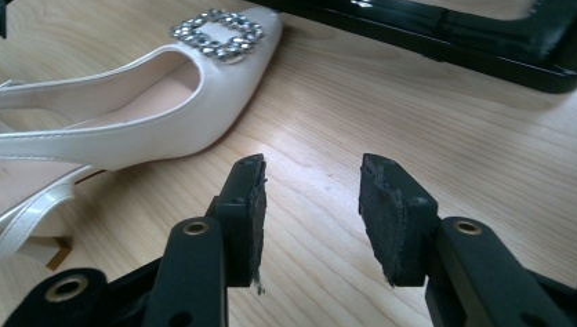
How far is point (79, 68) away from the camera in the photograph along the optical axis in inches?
10.80

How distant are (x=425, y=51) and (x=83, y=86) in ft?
0.680

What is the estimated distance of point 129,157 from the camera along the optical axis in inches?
6.23

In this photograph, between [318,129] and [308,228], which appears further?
[318,129]

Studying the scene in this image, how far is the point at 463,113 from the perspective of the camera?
0.534 feet

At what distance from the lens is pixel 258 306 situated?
143 millimetres

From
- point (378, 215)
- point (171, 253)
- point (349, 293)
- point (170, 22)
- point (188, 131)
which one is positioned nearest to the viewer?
point (171, 253)

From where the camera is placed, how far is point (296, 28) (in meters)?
0.227

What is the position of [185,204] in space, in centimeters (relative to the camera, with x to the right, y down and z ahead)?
(-6.1, 2.5, 17.9)

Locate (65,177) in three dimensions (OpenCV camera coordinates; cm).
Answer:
(-10.9, 0.7, 14.6)

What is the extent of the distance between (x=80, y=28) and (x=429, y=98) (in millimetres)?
341

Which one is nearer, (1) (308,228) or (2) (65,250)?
(1) (308,228)

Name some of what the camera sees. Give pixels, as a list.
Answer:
- shoe (169,101)

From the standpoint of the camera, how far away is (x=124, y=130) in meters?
0.144

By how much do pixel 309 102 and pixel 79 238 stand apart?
0.168m

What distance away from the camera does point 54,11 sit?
1.109 ft

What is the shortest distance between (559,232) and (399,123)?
0.281ft

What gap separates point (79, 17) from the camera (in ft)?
1.046
